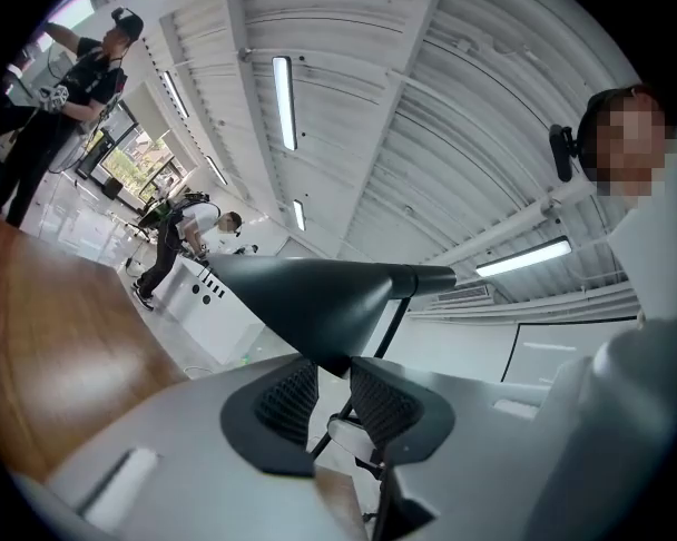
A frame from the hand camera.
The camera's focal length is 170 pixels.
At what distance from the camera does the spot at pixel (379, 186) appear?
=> Around 87.7 in.
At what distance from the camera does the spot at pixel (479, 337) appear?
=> Around 102.4 in.
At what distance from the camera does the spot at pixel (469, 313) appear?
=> Around 109.9 in.
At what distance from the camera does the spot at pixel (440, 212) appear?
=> Around 77.4 in.
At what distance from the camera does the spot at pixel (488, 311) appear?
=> Around 92.1 in.
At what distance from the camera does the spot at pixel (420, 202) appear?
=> Around 80.2 in.
